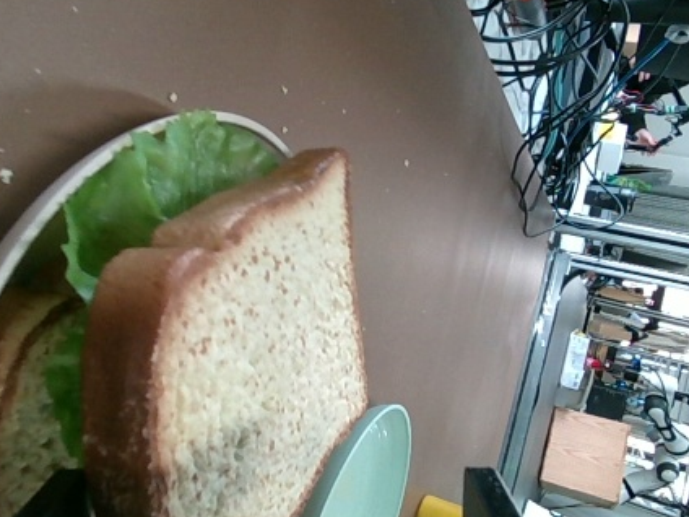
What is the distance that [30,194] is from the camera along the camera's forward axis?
0.601ft

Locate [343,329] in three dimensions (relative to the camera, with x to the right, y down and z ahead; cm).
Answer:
(0.0, 2.4, 21.8)

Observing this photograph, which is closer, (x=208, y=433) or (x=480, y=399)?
(x=208, y=433)

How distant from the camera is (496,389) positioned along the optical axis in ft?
3.77

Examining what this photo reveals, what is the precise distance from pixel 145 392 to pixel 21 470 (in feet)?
0.22

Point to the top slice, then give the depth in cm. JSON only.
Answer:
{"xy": [233, 382], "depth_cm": 15.8}

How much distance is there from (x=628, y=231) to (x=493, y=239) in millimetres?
696

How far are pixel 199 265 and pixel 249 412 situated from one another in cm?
4.7

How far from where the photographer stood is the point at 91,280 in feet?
0.56

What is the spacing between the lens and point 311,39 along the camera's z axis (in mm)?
309

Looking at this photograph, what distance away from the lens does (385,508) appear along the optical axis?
0.56m

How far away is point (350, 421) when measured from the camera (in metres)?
0.24

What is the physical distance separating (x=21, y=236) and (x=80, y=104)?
0.188ft

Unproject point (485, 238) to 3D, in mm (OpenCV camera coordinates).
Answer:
(173, -25, 785)

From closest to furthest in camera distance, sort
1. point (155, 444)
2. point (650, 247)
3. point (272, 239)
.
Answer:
point (155, 444), point (272, 239), point (650, 247)

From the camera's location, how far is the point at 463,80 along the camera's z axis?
0.56 meters

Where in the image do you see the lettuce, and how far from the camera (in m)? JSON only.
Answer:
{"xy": [151, 187], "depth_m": 0.188}

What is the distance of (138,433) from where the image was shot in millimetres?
130

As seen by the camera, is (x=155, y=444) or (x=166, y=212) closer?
(x=155, y=444)
